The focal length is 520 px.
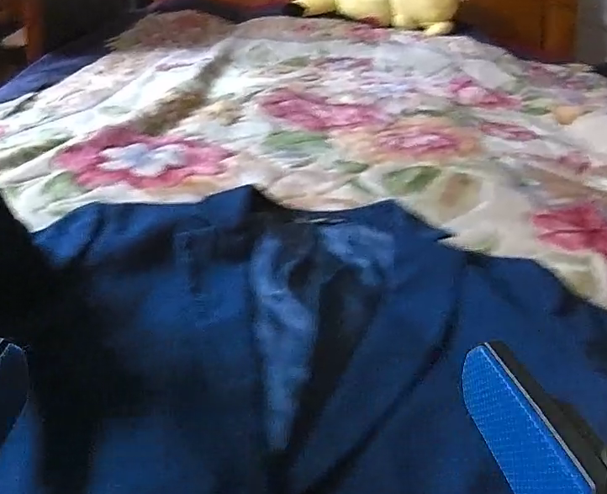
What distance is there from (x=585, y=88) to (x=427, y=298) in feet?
3.84

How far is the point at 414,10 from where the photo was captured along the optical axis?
139.7 centimetres

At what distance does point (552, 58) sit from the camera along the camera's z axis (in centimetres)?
156.4

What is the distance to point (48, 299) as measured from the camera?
37.6cm

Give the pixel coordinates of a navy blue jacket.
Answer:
(166, 380)

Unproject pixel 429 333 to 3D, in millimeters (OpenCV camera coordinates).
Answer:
(98, 68, 401)

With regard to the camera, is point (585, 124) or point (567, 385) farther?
point (585, 124)

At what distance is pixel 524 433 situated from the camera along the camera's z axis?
0.10m

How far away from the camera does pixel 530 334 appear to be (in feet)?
1.29

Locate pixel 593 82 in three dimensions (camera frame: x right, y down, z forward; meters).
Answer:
(0.874, -0.459, 1.350)

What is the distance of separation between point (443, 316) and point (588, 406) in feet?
0.47

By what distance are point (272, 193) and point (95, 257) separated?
0.25m

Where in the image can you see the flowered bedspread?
(376, 128)

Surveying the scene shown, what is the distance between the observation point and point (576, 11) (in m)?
1.50

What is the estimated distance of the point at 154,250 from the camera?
1.512 feet

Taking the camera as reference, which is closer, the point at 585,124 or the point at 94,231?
the point at 94,231

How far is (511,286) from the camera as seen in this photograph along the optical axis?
0.45m

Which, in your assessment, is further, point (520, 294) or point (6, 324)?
point (520, 294)

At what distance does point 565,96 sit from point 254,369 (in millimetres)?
1156
